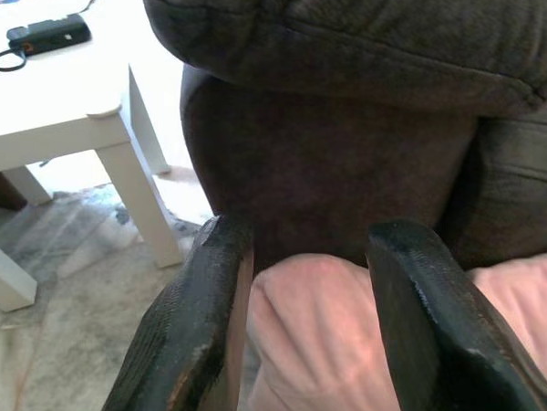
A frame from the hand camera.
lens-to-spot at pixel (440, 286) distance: 0.063 meters
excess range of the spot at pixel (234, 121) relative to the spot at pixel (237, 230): 0.166 meters
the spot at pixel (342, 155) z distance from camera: 0.278 meters
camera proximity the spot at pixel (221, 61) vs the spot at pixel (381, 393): the spot at pixel (221, 61)
